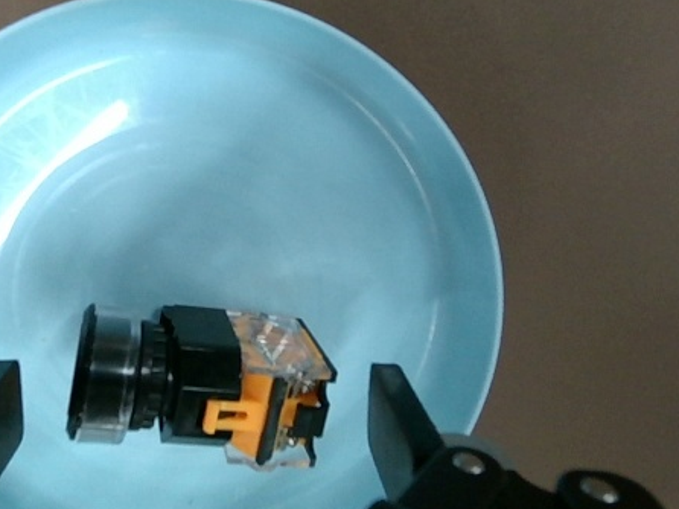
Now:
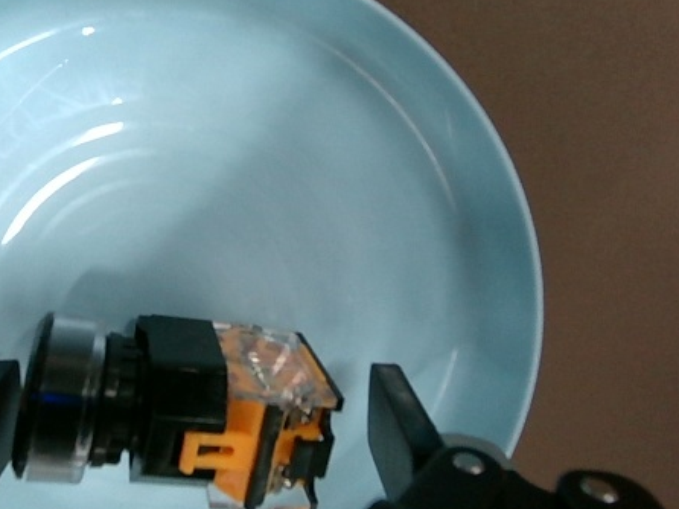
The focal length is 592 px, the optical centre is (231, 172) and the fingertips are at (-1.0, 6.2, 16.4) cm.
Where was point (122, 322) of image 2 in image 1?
[150, 310]
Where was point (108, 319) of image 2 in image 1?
[139, 308]
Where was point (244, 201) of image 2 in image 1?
[247, 200]
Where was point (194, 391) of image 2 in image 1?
[214, 367]
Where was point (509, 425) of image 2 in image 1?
[479, 385]
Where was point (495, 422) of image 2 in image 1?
[468, 383]
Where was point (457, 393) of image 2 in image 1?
[436, 361]
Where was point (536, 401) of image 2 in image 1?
[501, 364]
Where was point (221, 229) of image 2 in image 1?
[228, 224]
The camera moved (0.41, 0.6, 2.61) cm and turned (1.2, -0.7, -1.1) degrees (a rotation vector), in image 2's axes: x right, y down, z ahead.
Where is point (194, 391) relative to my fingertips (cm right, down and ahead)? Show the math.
Same point in image 1: (214, 367)
Lens distortion: small
With the camera's turn undone = (214, 367) rotated by (-1.2, 0.7, 1.1) degrees = (217, 380)
Parallax in x = 217 − 194 = 23 px
Pixels from centre = 217 − 231 = -14 px
Depth = (focal length × move right − pixels from centre × move ahead) / parallax = (592 × 0.41 − (-14) × 2.61) / 23 = (242.72 − (-36.54)) / 23 = 279.26 / 23 = 12.1 cm
Right of the camera = (x − centre x) × depth / focal length = (194 − 231) × 12.1 / 592 = -0.8 cm
Down from the camera = (y − centre y) × depth / focal length = (391 − 172) × 12.1 / 592 = 4.5 cm
From the fingertips = (right, down, depth) − fingertips = (-0.8, 4.5, 12.1) − (-1.0, 6.2, 16.4) = (0.2, -1.7, -4.3) cm
Between the fingers? no
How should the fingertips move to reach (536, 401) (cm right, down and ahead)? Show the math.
Same point in image 1: (501, 364)
Lens distortion: small
With the camera's turn undone = (501, 364) rotated by (-1.2, 0.7, 1.1) degrees = (508, 384)
Parallax in x = 508 − 536 = -28 px
Pixels from centre = 508 − 231 = 277 px
Depth = (focal length × move right − pixels from centre × move ahead) / parallax = (592 × 0.41 − 277 × 2.61) / (-28) = (242.72 − 722.97) / (-28) = -480.25 / (-28) = 17.2 cm
Right of the camera = (x − centre x) × depth / focal length = (536 − 231) × 17.2 / 592 = 8.9 cm
Down from the camera = (y − centre y) × depth / focal length = (401 − 172) × 17.2 / 592 = 6.7 cm
From the fingertips = (right, down, depth) − fingertips = (8.9, 6.7, 17.2) − (-1.0, 6.2, 16.4) = (9.9, 0.5, 0.8) cm
Between the fingers? no
